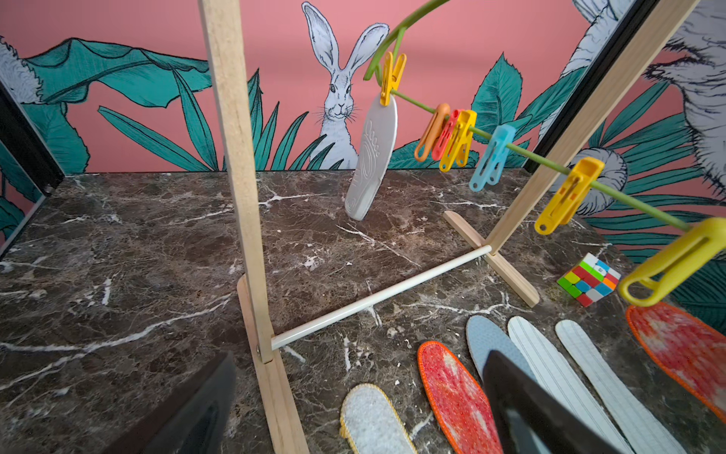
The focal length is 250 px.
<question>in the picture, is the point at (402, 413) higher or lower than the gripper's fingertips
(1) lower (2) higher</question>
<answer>(1)</answer>
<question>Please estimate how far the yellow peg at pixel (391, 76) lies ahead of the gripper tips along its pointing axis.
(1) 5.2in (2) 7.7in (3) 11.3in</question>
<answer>(3)</answer>
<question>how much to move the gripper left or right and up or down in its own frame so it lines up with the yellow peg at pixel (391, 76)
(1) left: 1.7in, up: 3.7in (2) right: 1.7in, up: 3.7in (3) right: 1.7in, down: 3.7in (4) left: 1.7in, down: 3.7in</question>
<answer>(2)</answer>
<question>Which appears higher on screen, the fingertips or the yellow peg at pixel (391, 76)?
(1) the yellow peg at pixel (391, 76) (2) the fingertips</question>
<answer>(1)</answer>
